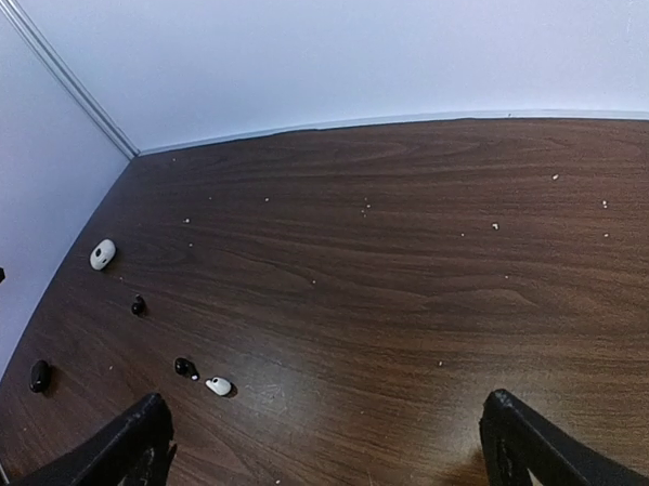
Q: Project the fingertip-to-black earbud located at (184,367) vector onto the approach axis: how long is it?
A: 194 mm
Q: The black earbud located at (184,367), left or right of the fingertips, and how much?
A: 145 mm to the left
Q: Test item: indicate whether the white earbud located at (219,385) is located left or right of the gripper.
A: Left
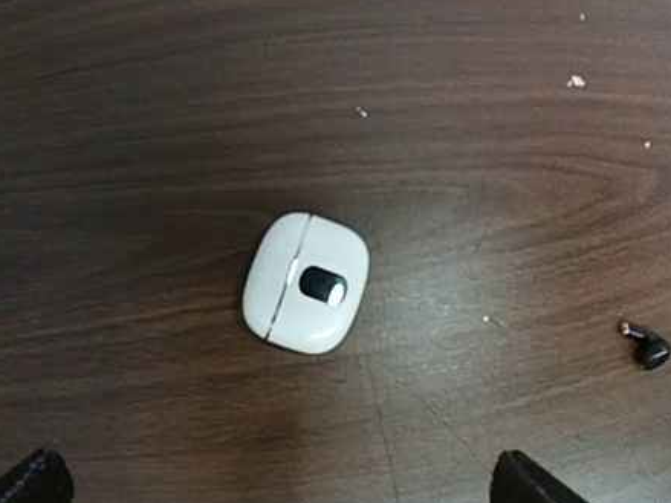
Q: Project the fingertip-to-white charging case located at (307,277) vector onto the approach axis: how long is it?
A: 105 mm
Q: The black earbud, left or right of the fingertips, and how much?
A: 185 mm to the right
Q: Test item: indicate whether the white charging case is located left or right of the gripper.
A: Right
